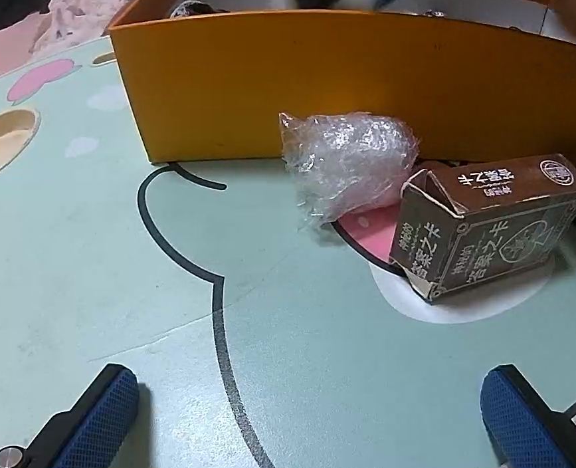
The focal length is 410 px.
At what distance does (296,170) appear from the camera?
139mm

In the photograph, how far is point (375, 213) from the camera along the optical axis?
155 millimetres

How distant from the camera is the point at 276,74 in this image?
14.0 cm

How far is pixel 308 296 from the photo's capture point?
13.4cm

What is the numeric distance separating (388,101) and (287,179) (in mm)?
52

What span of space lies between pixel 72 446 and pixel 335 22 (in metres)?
0.141

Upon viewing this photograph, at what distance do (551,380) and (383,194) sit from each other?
87 millimetres

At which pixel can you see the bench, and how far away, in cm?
(44, 273), 14.3 cm

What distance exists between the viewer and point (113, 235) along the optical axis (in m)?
0.154

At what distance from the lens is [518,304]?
12.8cm

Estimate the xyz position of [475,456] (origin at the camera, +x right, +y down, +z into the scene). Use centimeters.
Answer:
(5.4, 6.4, 9.7)

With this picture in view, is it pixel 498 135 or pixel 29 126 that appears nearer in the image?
pixel 498 135

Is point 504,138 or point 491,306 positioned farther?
point 504,138

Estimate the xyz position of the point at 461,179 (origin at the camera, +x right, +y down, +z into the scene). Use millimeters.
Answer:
(50, -16, 110)

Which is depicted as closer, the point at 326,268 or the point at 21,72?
the point at 326,268

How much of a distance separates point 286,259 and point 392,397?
0.196ft

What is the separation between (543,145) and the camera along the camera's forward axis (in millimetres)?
158

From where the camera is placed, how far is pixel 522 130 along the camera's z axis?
0.153 metres
